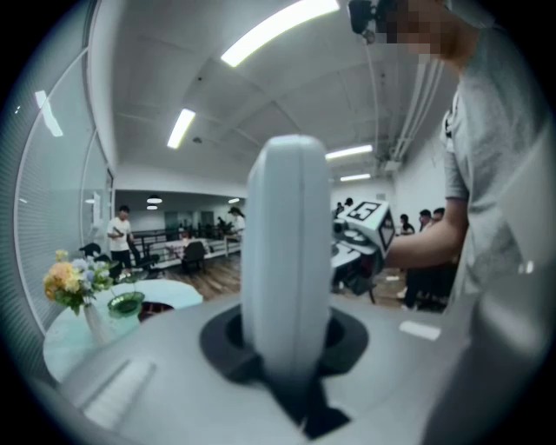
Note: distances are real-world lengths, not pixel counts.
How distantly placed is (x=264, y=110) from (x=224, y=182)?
8.917 ft

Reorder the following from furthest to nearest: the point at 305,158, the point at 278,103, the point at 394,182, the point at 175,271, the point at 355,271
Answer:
the point at 394,182
the point at 175,271
the point at 278,103
the point at 355,271
the point at 305,158

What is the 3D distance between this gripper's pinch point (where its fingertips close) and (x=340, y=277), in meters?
0.113

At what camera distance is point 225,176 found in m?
4.387

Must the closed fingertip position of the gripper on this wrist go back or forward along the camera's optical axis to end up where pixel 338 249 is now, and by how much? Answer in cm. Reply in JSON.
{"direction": "forward", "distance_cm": 8.6}

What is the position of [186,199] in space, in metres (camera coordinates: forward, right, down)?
(4.991, -4.045, -0.996)

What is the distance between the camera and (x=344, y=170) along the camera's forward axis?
5.383 metres

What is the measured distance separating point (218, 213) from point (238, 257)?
275.3 centimetres

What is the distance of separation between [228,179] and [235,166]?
0.621 metres

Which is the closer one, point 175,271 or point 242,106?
point 242,106

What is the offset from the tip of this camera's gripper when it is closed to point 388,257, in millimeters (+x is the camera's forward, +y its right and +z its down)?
(117, 225, 22)

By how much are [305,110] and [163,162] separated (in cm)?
394.7

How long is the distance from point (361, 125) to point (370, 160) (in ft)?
6.876

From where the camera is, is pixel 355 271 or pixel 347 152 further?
pixel 347 152

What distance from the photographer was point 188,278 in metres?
2.450

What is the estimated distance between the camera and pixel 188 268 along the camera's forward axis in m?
2.913

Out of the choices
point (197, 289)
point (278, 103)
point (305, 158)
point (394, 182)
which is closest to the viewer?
point (305, 158)

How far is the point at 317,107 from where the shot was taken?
2399 mm

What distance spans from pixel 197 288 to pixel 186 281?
0.481m

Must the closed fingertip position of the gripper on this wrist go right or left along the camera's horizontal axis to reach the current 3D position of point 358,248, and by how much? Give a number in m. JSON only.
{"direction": "right", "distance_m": 0.109}

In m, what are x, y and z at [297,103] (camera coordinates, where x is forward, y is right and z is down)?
(2.347, 0.414, -2.670)

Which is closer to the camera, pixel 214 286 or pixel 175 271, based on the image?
pixel 214 286

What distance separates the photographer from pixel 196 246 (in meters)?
2.547

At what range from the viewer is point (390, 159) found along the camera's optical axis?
3.262 metres

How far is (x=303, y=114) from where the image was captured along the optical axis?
2667 millimetres

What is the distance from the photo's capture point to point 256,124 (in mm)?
3083

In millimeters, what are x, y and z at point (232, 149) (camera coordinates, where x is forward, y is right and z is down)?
(4119, -1637, -2541)
